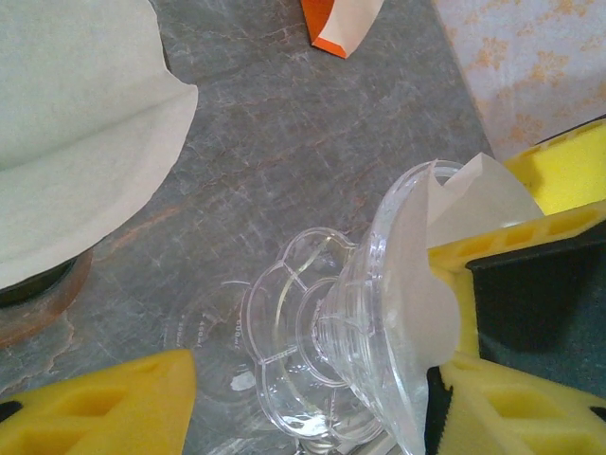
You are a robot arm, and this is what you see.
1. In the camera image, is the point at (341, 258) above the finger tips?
yes
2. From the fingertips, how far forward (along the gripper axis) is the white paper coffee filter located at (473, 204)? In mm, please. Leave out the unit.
52
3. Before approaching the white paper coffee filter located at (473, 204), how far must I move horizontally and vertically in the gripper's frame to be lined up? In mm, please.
right by 60 and up by 23
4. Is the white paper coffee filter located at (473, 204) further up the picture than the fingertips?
yes
